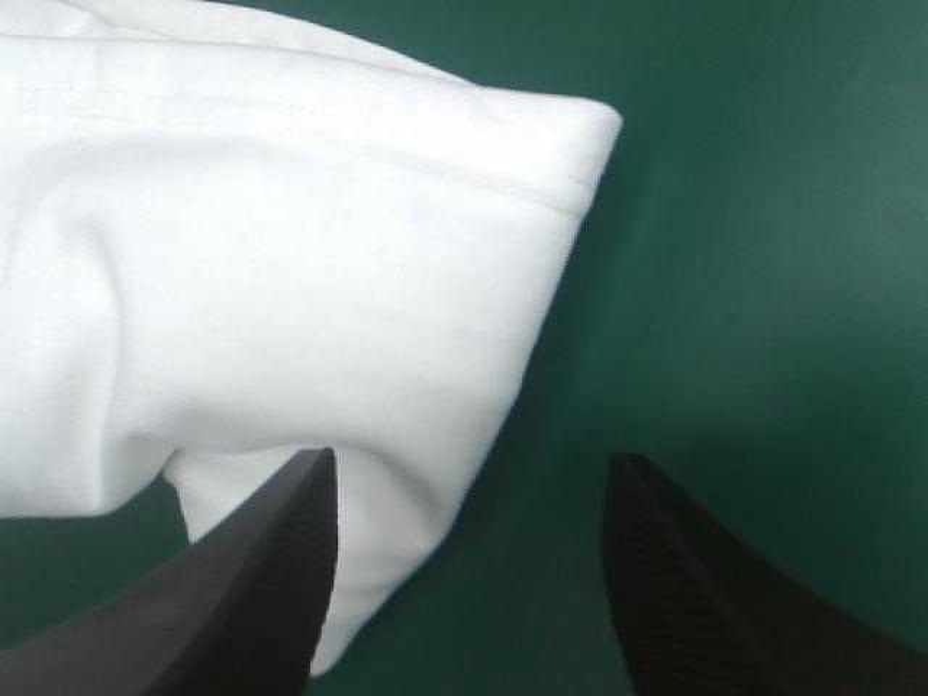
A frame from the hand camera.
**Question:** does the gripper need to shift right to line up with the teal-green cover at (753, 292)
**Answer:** yes

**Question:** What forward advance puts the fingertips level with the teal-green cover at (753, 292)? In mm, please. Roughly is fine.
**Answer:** 32

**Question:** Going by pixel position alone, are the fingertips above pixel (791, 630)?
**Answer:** yes

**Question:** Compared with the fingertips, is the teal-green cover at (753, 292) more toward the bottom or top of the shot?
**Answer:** top

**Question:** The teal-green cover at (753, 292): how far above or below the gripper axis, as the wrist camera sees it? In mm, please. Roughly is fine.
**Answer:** 27 up

